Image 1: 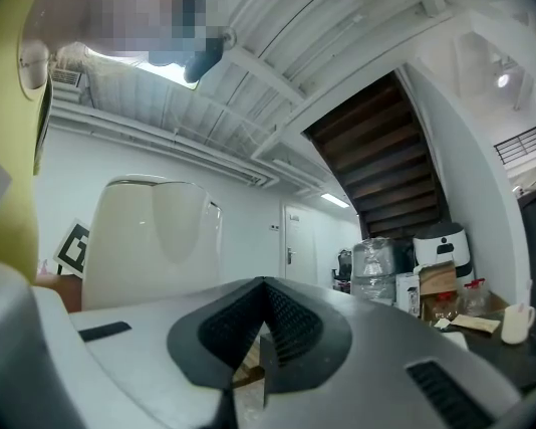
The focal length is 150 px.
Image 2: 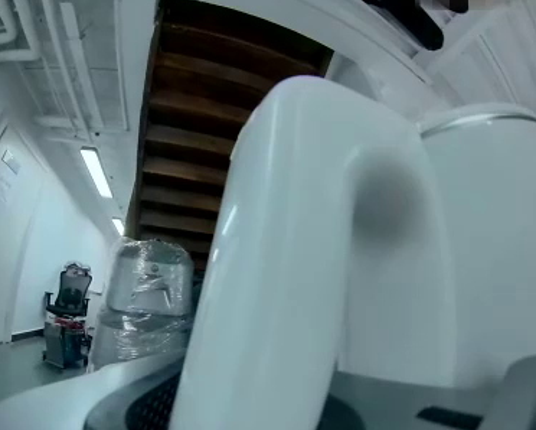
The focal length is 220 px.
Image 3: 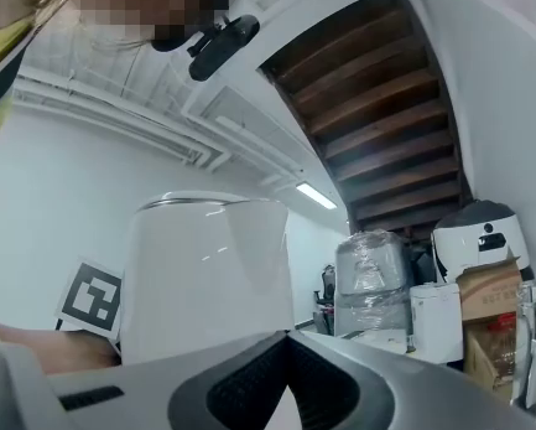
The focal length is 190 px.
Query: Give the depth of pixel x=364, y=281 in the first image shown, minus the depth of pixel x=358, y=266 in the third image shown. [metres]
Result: 0.36 meters
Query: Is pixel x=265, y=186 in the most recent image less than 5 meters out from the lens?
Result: yes
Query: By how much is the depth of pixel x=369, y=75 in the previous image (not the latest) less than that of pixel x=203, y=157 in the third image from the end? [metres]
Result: 0.67 meters
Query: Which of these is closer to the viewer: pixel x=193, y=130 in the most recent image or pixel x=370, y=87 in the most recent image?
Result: pixel x=370, y=87 in the most recent image
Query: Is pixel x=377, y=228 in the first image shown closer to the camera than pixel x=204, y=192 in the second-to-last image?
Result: no
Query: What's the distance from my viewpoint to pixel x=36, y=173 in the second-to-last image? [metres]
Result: 1.61 meters
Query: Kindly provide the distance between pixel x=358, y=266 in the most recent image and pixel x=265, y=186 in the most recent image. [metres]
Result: 2.26 meters
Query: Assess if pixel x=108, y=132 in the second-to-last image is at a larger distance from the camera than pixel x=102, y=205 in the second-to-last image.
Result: no
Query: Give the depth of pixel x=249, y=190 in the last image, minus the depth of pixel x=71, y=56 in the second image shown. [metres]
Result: 1.91 meters
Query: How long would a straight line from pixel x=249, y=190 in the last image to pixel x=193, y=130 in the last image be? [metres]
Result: 1.28 meters
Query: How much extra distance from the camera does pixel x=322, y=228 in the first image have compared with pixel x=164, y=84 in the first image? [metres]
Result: 2.79 meters
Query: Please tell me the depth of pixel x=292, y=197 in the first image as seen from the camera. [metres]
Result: 3.50 meters
